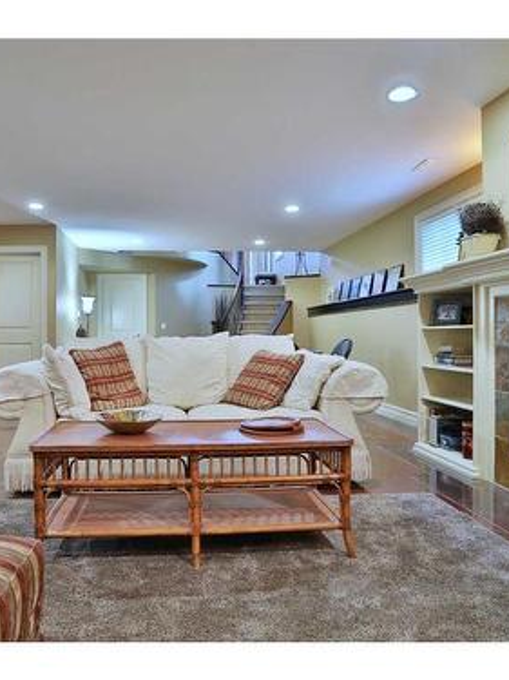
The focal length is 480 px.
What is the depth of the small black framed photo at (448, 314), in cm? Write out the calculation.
Opposite edges: (434, 313), (463, 313)
Physical span ~ 21.7 cm
Apparent span = 463 - 434 = 29 px
Distance from the camera = focal length * physical span / apparent span = 480 * 21.7 / 29 = 359.2 cm
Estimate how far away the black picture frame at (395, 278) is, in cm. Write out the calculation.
Opposite edges: (395, 265), (393, 291)
Physical span ~ 29.9 cm
Apparent span = sqrt((395 - 393)**2 + (291 - 265)**2) = 26 px
Distance from the camera = focal length * physical span / apparent span = 480 * 29.9 / 26 = 552.0 cm
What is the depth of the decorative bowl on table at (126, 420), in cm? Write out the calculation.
Opposite edges: (99, 420), (159, 420)
Physical span ~ 26.5 cm
Apparent span = 159 - 99 = 60 px
Distance from the camera = focal length * physical span / apparent span = 480 * 26.5 / 60 = 212.0 cm
